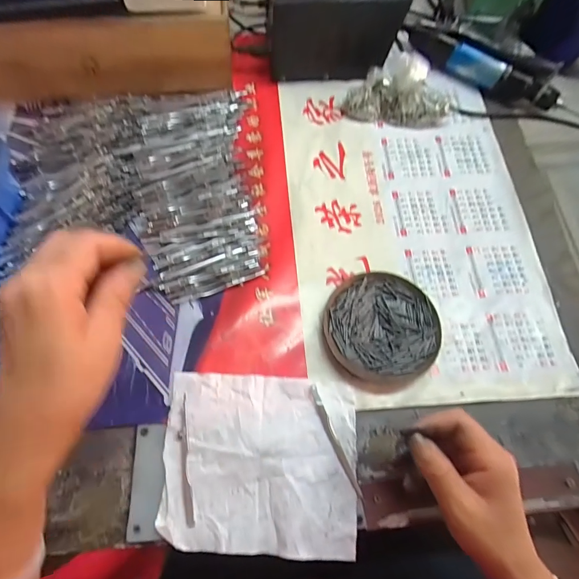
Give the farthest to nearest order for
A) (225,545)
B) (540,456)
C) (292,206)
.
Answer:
(292,206)
(540,456)
(225,545)

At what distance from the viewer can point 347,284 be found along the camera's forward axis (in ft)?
1.322

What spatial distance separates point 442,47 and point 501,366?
0.441m

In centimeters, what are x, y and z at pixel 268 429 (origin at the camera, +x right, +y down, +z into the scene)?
(-2.0, 13.0, 33.4)

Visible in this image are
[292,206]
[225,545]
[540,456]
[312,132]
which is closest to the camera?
[225,545]

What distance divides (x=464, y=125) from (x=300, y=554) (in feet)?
1.781

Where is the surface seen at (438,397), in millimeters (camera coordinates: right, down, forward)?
(145, 107, 367)

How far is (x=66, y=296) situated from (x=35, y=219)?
265 millimetres

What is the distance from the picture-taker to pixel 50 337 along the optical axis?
0.586 ft

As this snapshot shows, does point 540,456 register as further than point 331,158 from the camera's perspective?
No

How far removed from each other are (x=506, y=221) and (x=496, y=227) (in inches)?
0.65

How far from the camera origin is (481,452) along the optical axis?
27.1 cm

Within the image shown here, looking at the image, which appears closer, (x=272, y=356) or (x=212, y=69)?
(x=272, y=356)

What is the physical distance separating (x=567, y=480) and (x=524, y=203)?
0.308 metres

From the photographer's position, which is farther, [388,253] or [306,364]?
[388,253]

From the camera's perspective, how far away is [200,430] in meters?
0.331

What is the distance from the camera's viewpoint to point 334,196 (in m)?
0.466

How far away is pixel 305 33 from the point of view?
0.485 meters

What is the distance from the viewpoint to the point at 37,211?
392 millimetres

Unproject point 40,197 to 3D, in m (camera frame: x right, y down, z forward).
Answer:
(-0.279, -0.102, 0.402)

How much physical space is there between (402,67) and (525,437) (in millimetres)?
439

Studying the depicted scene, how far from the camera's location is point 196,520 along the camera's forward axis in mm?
302

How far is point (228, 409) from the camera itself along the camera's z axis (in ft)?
1.123
